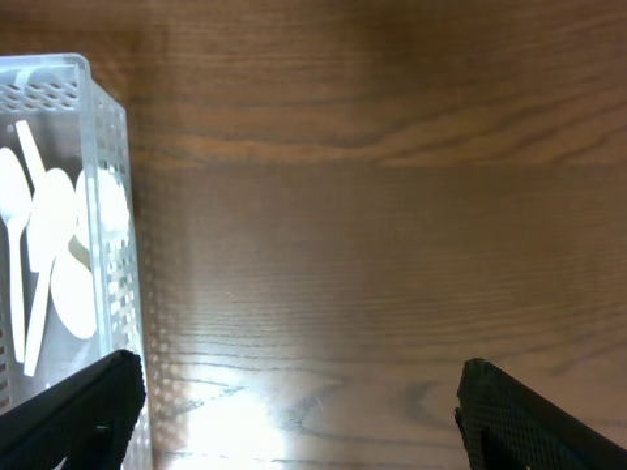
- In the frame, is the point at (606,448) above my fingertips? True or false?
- False.
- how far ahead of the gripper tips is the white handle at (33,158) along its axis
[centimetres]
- Approximately 23.7 centimetres.
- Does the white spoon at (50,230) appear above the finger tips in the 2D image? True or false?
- True.
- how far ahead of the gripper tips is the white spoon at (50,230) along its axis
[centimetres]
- Approximately 22.0 centimetres.
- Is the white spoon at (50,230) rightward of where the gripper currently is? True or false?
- false
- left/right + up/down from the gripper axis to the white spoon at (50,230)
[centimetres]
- It's 19.0 centimetres to the left and 6.0 centimetres down in the gripper's frame.
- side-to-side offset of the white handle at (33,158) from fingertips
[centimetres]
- Approximately 20.0 centimetres to the left.
